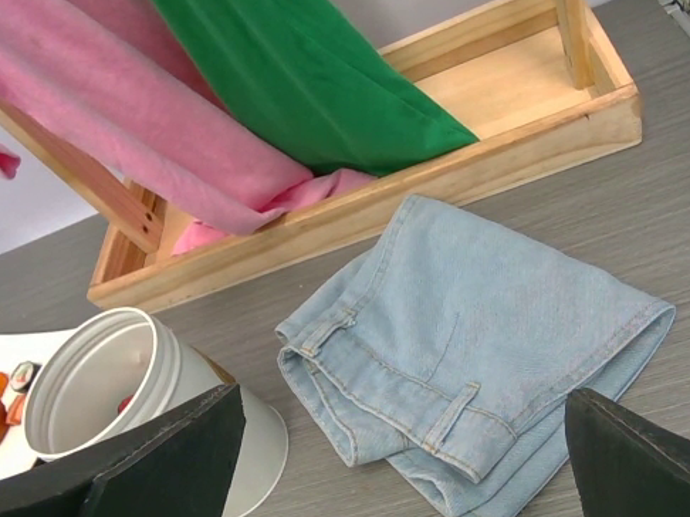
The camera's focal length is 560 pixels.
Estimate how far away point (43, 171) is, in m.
0.74
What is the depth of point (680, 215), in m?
0.43
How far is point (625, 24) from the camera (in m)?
0.58
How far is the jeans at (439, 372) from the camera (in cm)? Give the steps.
Physical span ≈ 21.7 cm
Endpoints: (362, 464), (546, 245)
Span in the image = √((546 - 362)² + (464 - 245)²) = 286 px
Depth = focal length · physical span / span in the image = 560 · 21.7 / 286 = 42.5 cm
